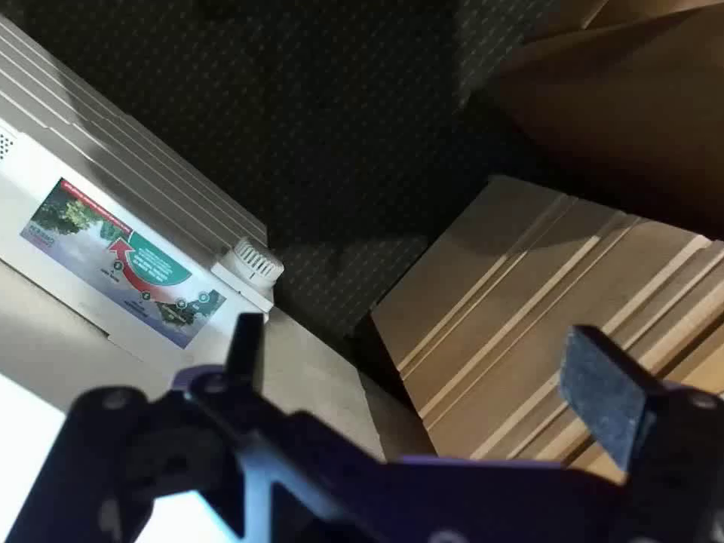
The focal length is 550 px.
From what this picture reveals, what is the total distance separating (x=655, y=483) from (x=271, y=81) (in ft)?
3.635

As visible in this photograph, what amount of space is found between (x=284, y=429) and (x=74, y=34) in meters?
1.162

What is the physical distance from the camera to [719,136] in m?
0.605

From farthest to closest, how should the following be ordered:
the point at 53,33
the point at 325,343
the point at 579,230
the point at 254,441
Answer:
the point at 325,343
the point at 53,33
the point at 579,230
the point at 254,441

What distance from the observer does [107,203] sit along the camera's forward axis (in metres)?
0.527

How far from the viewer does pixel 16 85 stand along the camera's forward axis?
0.603m

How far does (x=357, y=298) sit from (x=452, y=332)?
372 mm

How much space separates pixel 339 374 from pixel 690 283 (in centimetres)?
70.0

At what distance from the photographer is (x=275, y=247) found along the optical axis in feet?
3.919

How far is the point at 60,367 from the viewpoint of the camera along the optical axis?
46.4 centimetres

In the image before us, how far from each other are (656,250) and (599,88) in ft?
0.741

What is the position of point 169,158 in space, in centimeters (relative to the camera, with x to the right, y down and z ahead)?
(-32.4, -19.0, 91.1)

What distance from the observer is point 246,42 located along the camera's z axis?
41.79 inches

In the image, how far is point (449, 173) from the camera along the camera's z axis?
1208 millimetres

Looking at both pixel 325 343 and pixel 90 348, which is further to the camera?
pixel 325 343

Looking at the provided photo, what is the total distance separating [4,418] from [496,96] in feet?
3.365

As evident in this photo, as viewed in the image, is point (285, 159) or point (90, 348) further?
point (285, 159)

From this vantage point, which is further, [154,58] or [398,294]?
[398,294]

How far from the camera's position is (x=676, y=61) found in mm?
610

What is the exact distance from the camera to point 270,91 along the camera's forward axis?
109.6 centimetres

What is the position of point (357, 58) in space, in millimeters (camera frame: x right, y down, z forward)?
(-9, -424, 1105)

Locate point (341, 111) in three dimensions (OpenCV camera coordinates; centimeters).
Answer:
(-4.3, -32.6, 113.1)

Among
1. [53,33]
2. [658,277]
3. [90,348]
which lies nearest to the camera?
[90,348]
